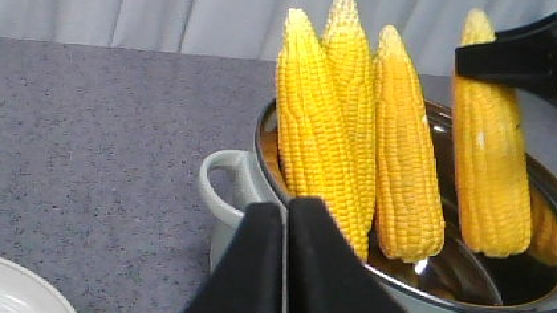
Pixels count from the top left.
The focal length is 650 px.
Q: Quick sanity check: is the corn cob at [410, 220] closer than 0.2 m to the end effector tips? True or false?
A: false
